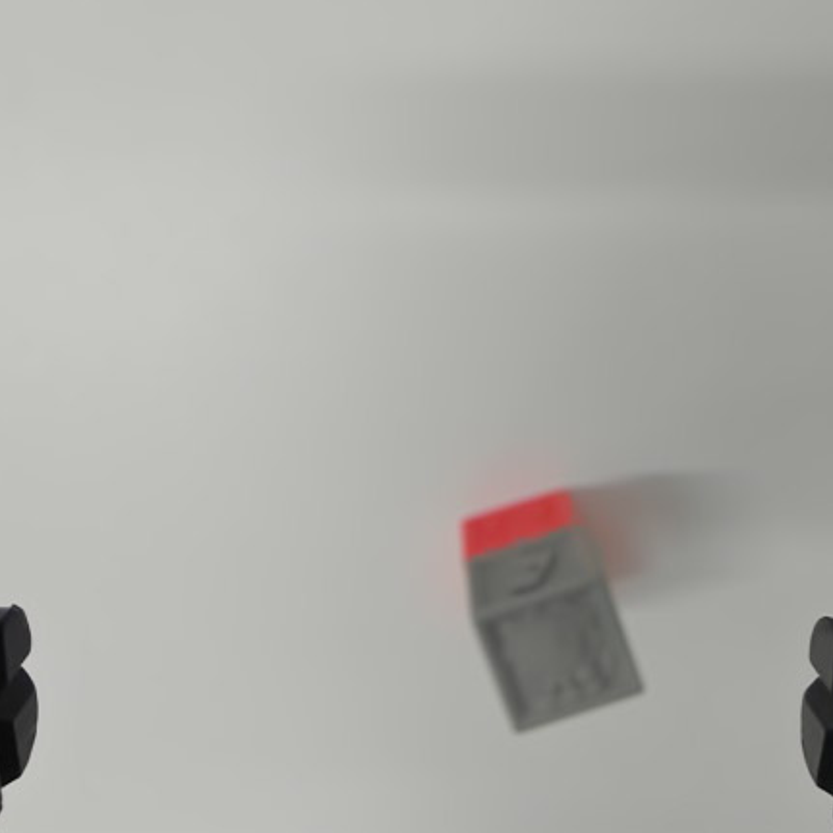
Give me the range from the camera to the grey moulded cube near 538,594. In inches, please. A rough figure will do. Roughly 15 inches
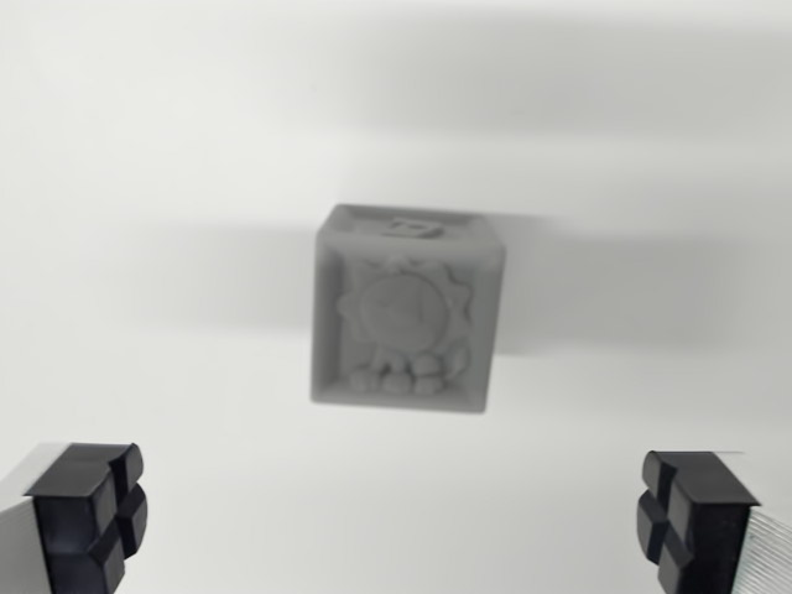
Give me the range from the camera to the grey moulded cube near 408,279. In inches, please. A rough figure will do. Roughly 7 inches
